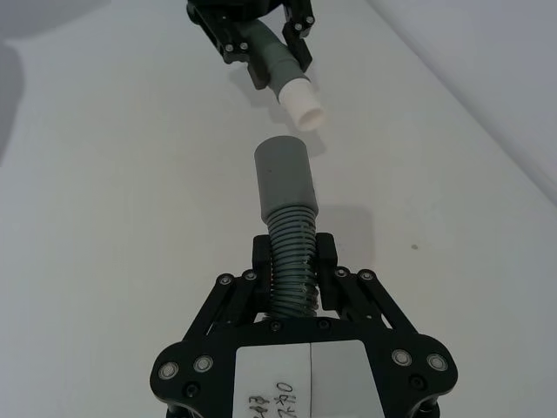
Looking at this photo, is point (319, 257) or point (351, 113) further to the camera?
point (351, 113)

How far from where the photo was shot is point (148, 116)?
41.1 centimetres

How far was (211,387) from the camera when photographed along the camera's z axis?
102mm

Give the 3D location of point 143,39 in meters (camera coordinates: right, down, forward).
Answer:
(-0.188, -0.238, 0.478)

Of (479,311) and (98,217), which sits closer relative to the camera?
(479,311)

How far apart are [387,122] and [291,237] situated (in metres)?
0.266

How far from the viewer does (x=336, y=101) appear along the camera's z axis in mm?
401

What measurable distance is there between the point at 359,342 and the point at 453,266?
208 millimetres

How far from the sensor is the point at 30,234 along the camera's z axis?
34.4 centimetres

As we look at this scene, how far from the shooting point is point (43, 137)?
411 millimetres

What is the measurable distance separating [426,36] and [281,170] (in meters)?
0.401

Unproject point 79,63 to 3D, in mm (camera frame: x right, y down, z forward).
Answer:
(-270, -200, 465)

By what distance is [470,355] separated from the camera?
0.247 meters

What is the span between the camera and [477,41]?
410 mm

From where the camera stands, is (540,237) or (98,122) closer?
(540,237)

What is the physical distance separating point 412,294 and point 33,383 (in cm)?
31.2

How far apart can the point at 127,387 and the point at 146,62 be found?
1.285ft

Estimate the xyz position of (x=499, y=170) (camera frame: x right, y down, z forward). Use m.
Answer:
(0.227, -0.040, 0.346)

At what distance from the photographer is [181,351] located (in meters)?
0.113

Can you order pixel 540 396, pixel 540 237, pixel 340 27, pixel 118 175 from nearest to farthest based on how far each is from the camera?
pixel 540 396, pixel 540 237, pixel 118 175, pixel 340 27

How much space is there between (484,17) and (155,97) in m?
0.404

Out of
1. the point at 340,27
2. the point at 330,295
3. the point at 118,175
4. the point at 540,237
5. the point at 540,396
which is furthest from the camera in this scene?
the point at 340,27

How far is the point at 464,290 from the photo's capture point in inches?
10.77
